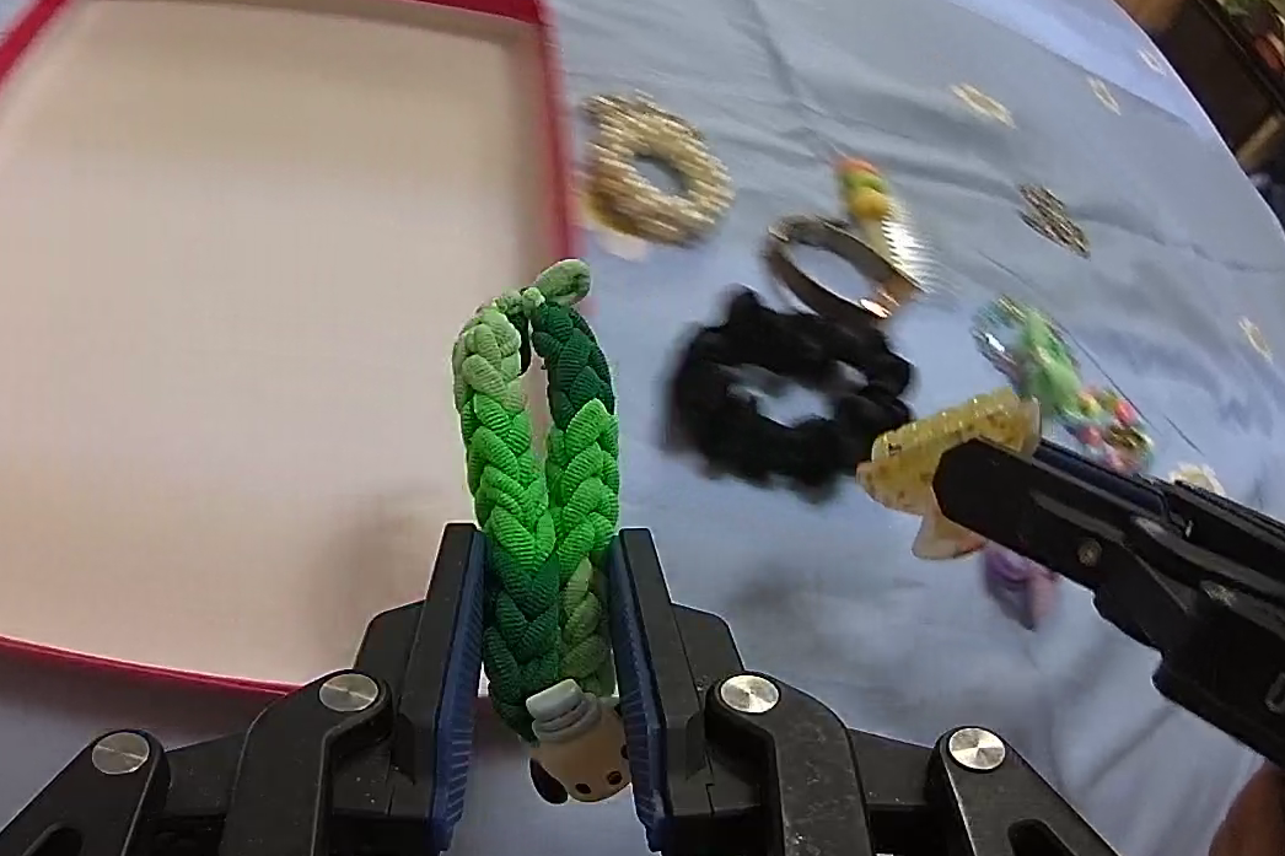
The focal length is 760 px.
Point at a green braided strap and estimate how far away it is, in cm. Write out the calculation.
Location: (549, 522)
Edge pixels: (474, 508), (618, 492)
Span in pixels = sqrt((618 - 474)^2 + (508 - 492)^2) = 145 px
Real span: about 2.5 cm
Depth = focal length * real span / span in pixels = 760 * 2.5 / 145 = 13.1 cm
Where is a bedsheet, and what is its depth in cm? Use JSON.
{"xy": [951, 39], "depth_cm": 49.1}
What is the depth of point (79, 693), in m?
0.13
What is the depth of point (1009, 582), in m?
0.22
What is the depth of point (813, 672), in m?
0.19
